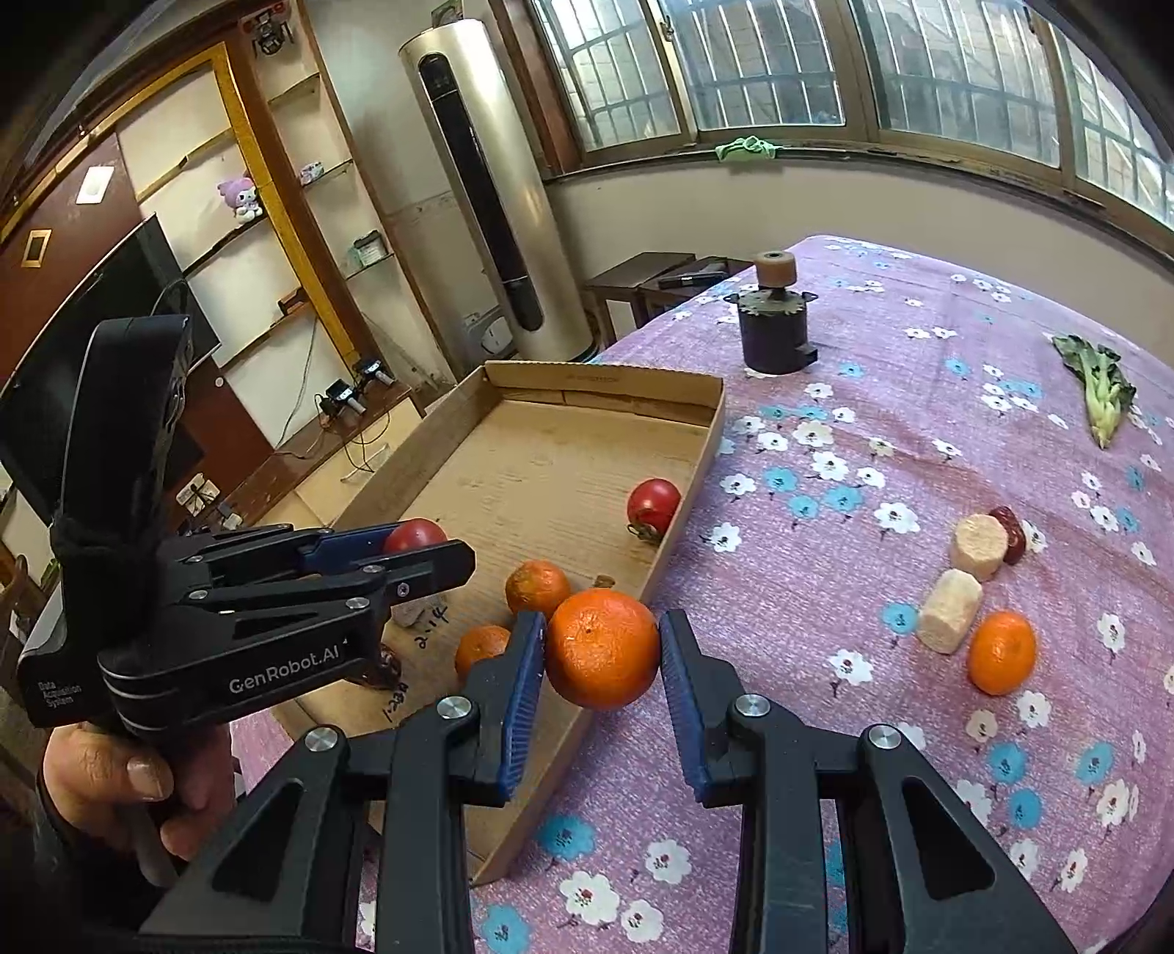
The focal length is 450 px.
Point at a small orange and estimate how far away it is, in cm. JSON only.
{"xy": [536, 588], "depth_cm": 20.8}
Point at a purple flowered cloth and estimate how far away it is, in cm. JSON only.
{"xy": [939, 405], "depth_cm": 25.8}
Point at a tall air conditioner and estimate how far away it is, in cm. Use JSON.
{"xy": [478, 133], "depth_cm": 125.3}
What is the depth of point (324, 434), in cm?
158.4
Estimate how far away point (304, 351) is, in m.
1.590
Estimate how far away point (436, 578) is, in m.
0.158
